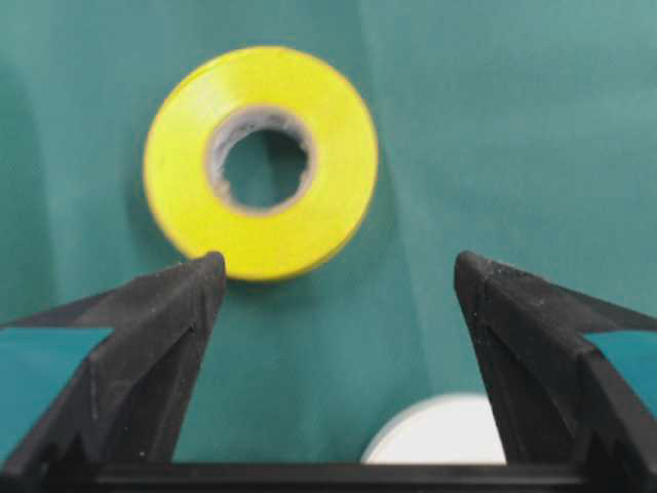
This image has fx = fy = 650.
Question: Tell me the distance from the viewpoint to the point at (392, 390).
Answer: about 21.6 cm

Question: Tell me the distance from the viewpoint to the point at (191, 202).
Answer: about 20.4 cm

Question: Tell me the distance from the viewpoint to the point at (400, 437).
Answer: about 19.3 cm

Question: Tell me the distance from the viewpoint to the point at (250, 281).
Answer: about 22.3 cm

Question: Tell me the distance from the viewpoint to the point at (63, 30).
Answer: about 24.0 cm

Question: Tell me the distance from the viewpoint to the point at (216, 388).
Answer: about 21.8 cm

